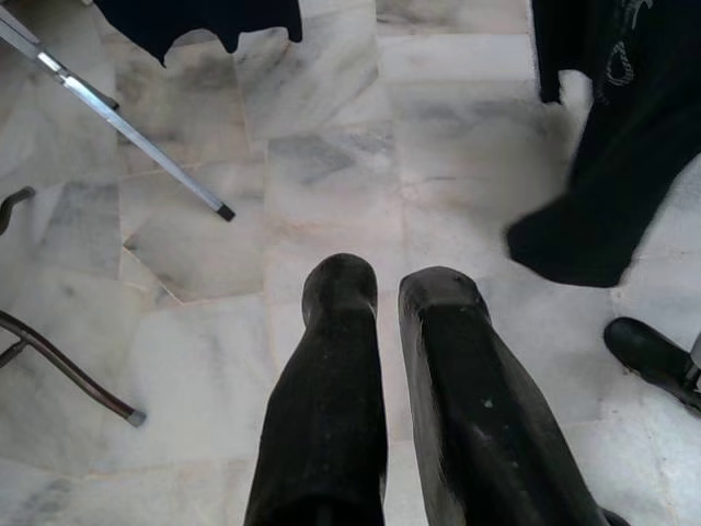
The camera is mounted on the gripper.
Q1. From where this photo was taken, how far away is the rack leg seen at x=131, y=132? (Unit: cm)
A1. 75.1

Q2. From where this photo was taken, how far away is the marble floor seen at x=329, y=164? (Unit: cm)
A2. 87.3

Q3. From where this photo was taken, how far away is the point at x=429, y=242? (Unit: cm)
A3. 78.6

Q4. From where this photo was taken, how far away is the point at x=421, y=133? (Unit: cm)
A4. 85.9

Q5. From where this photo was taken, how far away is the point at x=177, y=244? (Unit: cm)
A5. 88.0

